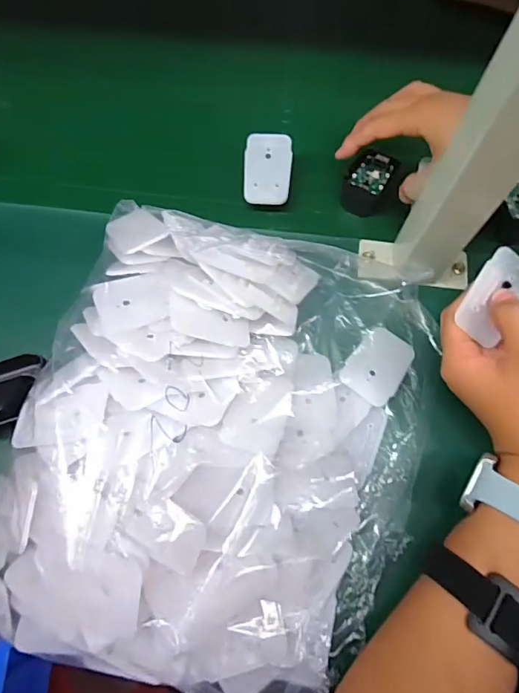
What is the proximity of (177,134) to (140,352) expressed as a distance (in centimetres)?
45.1

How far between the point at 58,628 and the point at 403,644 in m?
0.21

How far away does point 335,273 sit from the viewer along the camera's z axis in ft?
1.42

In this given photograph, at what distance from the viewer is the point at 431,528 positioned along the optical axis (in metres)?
0.37

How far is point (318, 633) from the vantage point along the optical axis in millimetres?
311

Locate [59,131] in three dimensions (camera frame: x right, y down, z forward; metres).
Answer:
(-0.263, -0.282, 0.580)

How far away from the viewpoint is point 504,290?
13.46 inches

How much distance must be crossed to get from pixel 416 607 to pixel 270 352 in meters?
0.19

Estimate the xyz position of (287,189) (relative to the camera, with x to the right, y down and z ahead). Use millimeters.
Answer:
(27, -152, 436)

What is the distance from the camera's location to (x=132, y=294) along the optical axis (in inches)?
14.38

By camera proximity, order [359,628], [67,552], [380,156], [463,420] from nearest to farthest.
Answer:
[67,552] < [359,628] < [463,420] < [380,156]

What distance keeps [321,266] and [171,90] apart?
1.350ft

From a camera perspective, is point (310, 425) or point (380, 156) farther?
point (380, 156)

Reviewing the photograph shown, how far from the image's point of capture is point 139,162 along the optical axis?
65.3 centimetres

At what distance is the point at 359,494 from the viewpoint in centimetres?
37.1

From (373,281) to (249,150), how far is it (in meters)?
0.17

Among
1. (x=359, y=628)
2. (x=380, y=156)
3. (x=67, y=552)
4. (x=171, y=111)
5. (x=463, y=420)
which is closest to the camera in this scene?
(x=67, y=552)

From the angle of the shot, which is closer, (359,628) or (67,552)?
(67,552)

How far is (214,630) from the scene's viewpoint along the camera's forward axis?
0.33 metres

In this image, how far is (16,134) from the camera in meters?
0.54

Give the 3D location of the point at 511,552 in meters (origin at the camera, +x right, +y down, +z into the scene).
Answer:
(0.152, 0.123, 0.307)

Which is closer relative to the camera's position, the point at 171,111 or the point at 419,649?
the point at 419,649

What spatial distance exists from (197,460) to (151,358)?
79mm
